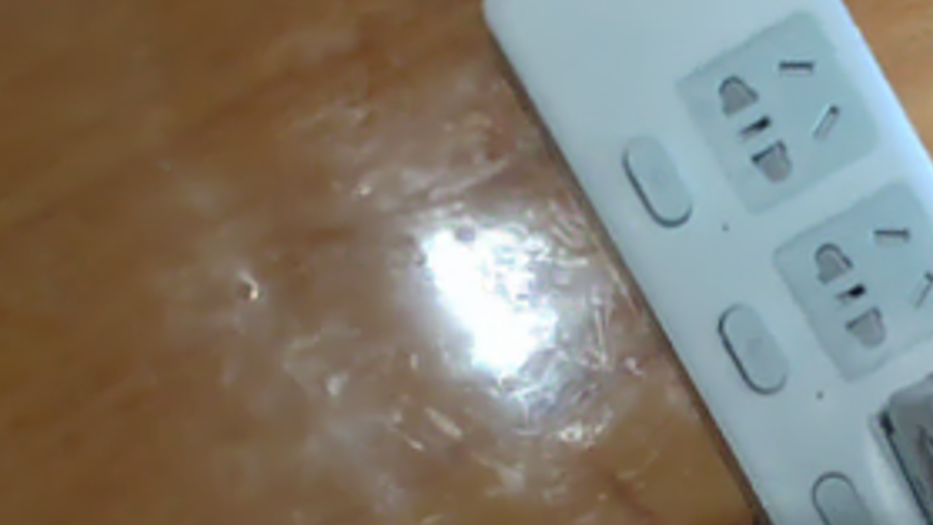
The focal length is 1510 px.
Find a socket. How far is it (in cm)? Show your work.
Location: (777, 112)
Edges: (740, 43), (818, 180)
Span in pixels = sqrt((818 - 740)^2 + (180 - 43)^2) = 158 px
Real span: about 3.4 cm
Distance from the camera = focal length * real span / span in pixels = 1510 * 3.4 / 158 = 32.5 cm
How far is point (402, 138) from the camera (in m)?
0.362
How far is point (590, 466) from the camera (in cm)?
36.3
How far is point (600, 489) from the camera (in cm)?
36.3
